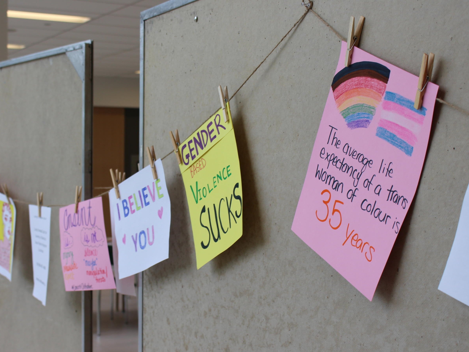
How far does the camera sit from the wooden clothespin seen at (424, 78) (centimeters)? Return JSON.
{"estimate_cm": 112.7}
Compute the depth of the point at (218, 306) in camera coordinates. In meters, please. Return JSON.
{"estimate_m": 1.519}
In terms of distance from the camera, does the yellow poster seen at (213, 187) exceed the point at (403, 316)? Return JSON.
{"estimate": true}
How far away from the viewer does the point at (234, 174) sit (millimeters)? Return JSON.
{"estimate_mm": 1433}
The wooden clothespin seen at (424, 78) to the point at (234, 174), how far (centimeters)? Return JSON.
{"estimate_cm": 43.1}
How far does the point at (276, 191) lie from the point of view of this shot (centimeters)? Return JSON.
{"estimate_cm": 137.9}
